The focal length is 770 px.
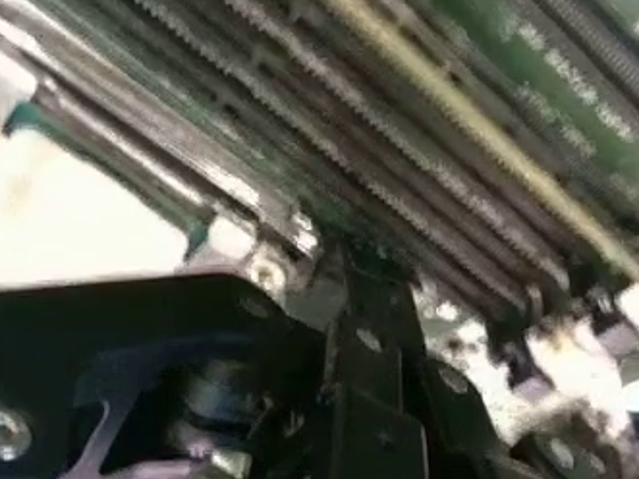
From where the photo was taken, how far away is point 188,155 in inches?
5.73

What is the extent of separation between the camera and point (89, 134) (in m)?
0.143

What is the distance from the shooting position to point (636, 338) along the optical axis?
138 millimetres

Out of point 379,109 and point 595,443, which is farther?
point 595,443

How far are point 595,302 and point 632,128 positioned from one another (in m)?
0.032

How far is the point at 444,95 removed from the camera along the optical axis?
0.134 metres

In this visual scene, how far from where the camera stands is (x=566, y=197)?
0.467ft

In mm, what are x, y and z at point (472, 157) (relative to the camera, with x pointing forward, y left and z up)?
(140, -27, 14)

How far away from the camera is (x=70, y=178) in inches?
5.70

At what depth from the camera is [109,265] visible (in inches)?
6.13

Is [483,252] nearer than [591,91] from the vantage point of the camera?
No

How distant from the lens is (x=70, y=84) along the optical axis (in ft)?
0.455

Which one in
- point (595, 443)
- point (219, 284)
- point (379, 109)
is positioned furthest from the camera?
point (595, 443)

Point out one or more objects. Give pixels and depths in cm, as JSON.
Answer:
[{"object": "cpu", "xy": [62, 221], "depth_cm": 15.0}]

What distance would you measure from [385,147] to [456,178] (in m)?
0.014

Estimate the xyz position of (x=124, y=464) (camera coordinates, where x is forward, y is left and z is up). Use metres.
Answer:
(0.097, 0.025, -0.029)

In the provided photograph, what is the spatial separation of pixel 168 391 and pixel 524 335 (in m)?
0.078

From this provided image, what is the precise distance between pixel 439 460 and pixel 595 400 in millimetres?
86
